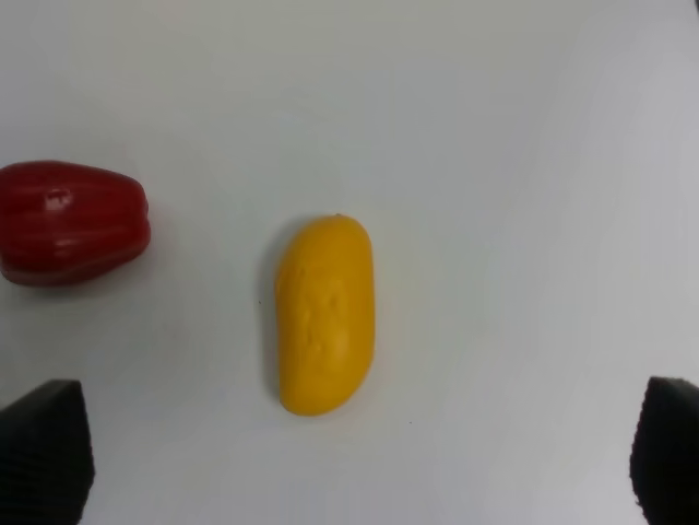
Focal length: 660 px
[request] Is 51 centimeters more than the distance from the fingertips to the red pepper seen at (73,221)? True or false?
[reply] true
